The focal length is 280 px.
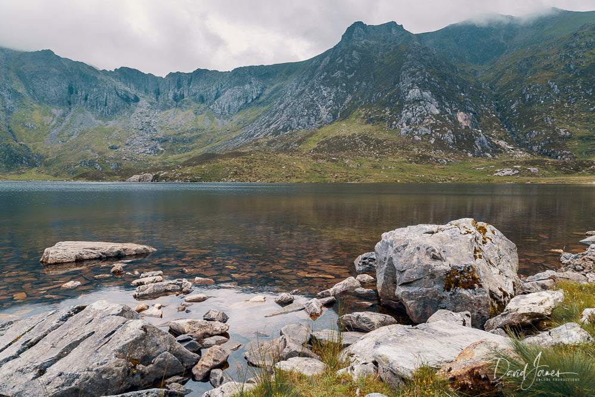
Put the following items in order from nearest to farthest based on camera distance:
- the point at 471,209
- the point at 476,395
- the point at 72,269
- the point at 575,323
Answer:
the point at 476,395 → the point at 575,323 → the point at 72,269 → the point at 471,209

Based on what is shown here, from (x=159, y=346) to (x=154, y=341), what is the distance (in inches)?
8.6

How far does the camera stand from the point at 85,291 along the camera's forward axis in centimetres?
1736

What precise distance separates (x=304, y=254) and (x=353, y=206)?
139 feet

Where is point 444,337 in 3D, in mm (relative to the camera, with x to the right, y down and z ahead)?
(4250, 4018, 8156)

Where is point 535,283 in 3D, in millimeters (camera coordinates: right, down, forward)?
(13811, 4909, 16422)

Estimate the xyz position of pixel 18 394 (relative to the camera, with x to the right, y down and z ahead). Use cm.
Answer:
(-763, 534, 771)

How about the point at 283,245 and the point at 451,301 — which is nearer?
the point at 451,301

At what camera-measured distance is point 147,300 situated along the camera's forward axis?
16.4 m

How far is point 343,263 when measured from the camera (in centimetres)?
2412

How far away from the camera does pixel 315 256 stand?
26.1 meters

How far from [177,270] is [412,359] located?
64.3 feet

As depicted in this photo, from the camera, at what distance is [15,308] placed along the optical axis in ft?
49.3

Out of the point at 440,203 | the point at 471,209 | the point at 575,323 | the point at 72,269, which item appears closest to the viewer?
the point at 575,323

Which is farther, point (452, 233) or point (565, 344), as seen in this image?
point (452, 233)

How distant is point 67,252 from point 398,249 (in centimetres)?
2655

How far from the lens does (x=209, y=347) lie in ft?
36.5

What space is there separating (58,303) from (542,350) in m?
20.8

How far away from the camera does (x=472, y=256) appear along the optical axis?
1371 cm

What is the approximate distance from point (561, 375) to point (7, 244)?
1712 inches

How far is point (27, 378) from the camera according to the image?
26.5ft

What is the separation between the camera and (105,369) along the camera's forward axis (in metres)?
8.32

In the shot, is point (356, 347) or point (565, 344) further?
point (356, 347)
